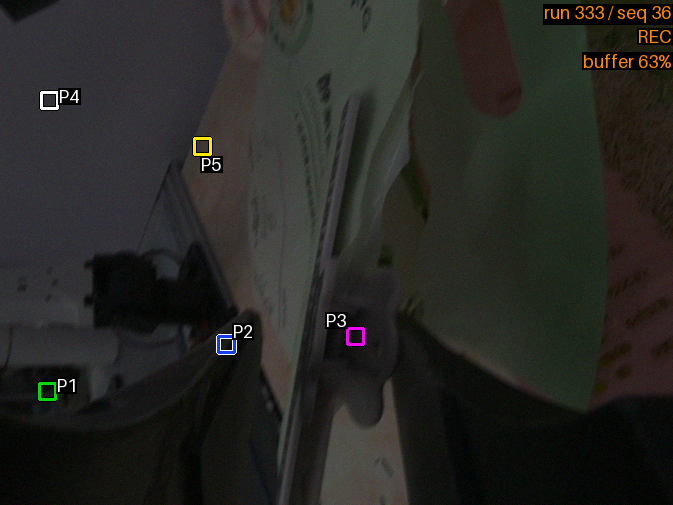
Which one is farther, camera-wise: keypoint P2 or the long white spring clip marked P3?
the long white spring clip marked P3

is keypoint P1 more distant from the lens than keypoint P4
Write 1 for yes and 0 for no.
1

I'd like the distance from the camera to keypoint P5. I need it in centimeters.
71.1 centimetres

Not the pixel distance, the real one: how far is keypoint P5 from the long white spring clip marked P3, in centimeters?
64.1 centimetres

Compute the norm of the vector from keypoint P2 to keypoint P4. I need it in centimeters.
72.6 centimetres

